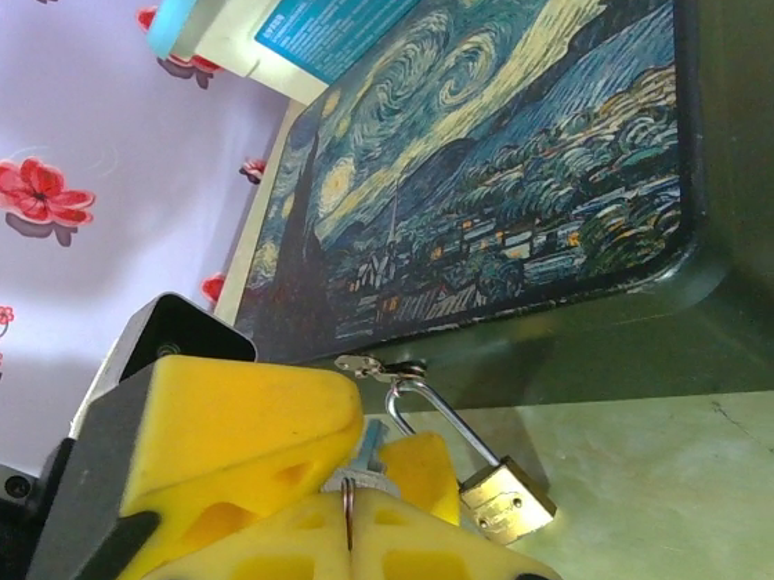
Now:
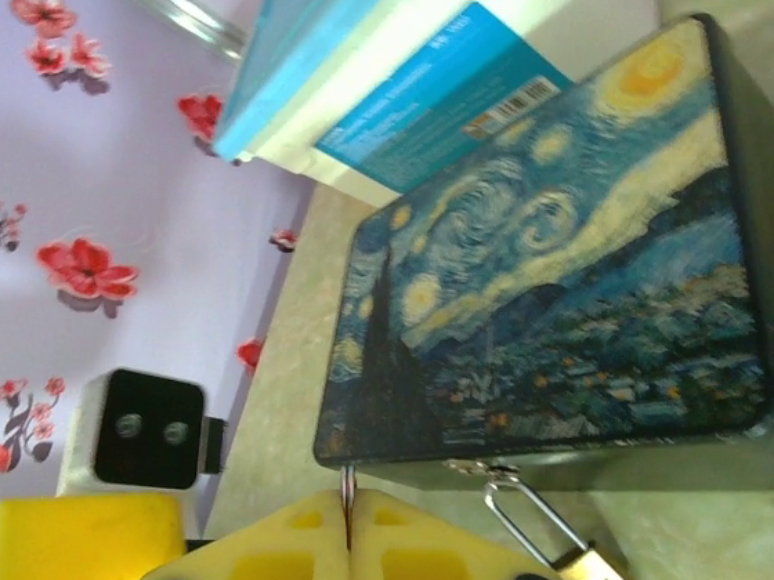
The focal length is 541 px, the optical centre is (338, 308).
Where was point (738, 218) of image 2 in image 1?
[675, 6]
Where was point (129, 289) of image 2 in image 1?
[84, 216]
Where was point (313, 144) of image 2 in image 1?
[253, 36]
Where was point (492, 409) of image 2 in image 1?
[385, 293]
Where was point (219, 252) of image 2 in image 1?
[183, 180]
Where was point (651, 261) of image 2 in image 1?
[568, 86]
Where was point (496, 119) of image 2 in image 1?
out of view
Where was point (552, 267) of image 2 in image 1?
[463, 119]
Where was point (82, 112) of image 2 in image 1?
[31, 20]
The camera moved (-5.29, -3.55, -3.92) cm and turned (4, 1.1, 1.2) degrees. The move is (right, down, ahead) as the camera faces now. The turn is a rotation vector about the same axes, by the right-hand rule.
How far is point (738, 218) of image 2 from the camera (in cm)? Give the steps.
Match in image 1: (675, 6)
Lens distortion: small
Corrected for the turn = (675, 6) rotated by (-4, -1.1, -1.2) degrees = (644, 50)
Shift in y = 50 - 218 = -168 px
Pixels from centre = 50 - 308 = -258 px
Depth = (focal length · move down - pixels from centre · move ahead) / shift = (541 · (-3.55) - (-258) · (-3.92)) / (-168) = (-1920.55 - 1011.36) / (-168) = -2931.91 / (-168) = 17.5 cm
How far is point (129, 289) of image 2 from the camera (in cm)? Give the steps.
Match in image 1: (84, 216)
Lens distortion: small
Corrected for the turn = (84, 216) rotated by (-4, -1.1, -1.2) degrees = (72, 259)
Shift in x = 72 - 129 = -57 px
Pixels from centre = 72 - 338 = -266 px
Depth = (focal length · move right - pixels from centre · move ahead) / shift = (541 · (-5.29) - (-266) · (-3.92)) / (-57) = (-2861.89 - 1042.72) / (-57) = -3904.61 / (-57) = 68.5 cm
